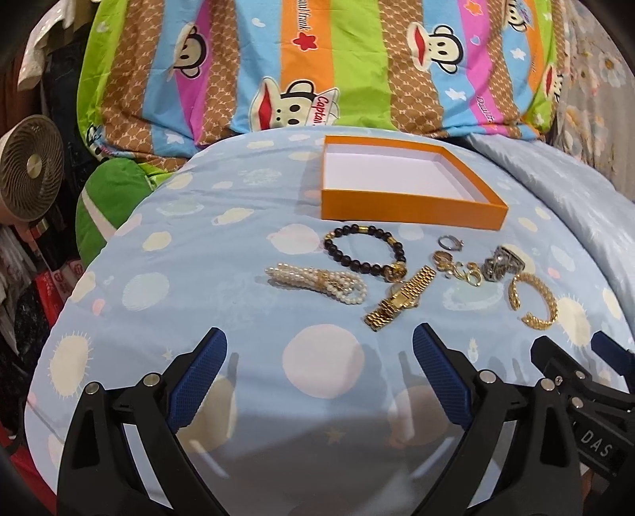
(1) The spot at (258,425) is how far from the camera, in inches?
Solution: 4.0
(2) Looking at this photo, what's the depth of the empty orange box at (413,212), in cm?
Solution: 21.7
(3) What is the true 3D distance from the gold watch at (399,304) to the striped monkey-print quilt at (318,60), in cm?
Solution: 60.7
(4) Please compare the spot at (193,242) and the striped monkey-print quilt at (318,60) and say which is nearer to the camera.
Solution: spot at (193,242)
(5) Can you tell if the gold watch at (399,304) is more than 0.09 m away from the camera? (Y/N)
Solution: Y.
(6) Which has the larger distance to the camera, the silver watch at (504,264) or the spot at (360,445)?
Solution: silver watch at (504,264)
